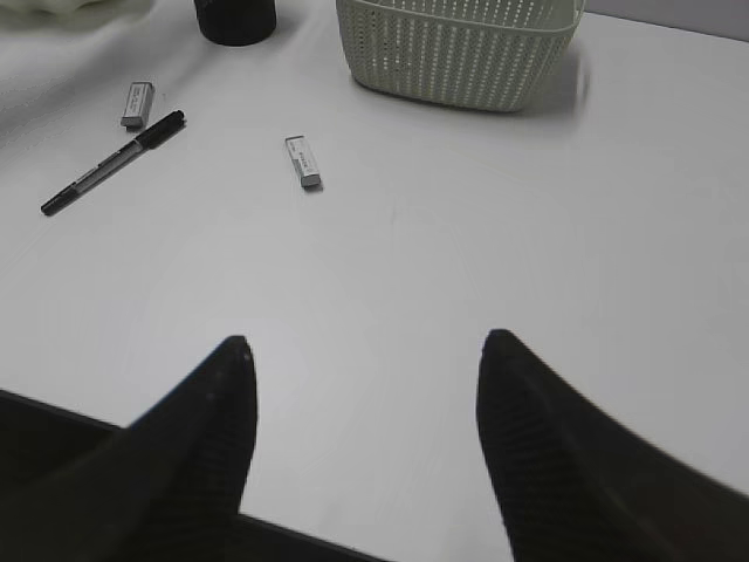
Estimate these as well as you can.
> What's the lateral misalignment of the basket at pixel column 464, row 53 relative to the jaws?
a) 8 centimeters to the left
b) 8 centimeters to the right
b
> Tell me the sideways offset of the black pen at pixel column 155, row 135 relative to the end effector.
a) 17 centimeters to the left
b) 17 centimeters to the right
a
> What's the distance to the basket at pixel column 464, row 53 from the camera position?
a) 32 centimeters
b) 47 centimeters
b
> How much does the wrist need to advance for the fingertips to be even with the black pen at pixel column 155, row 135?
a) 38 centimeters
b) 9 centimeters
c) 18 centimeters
a
